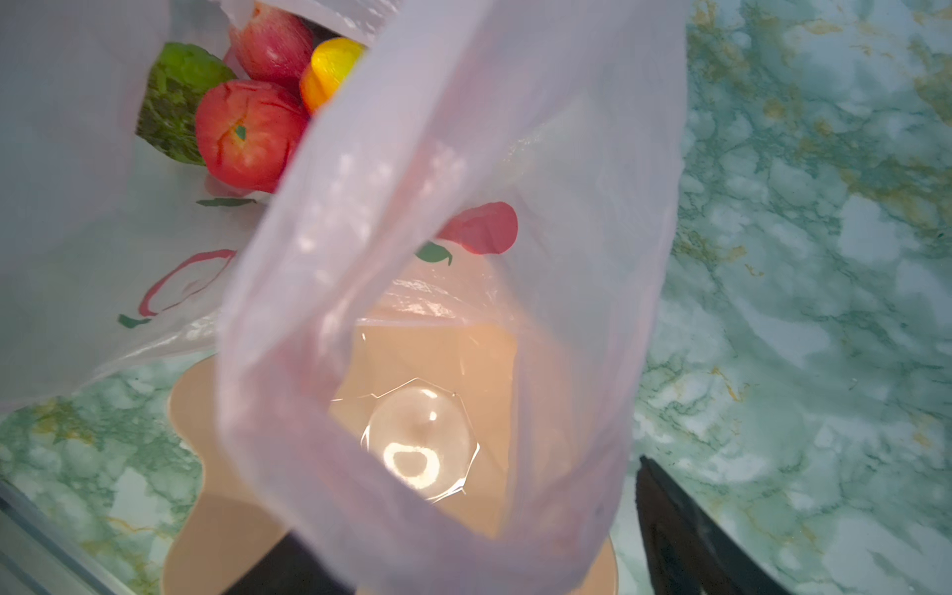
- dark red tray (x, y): not in frame
- measured fingertip distance to the red fruit at pixel <247, 137>: 226 mm
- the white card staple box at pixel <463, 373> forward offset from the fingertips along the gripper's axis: white card staple box not found
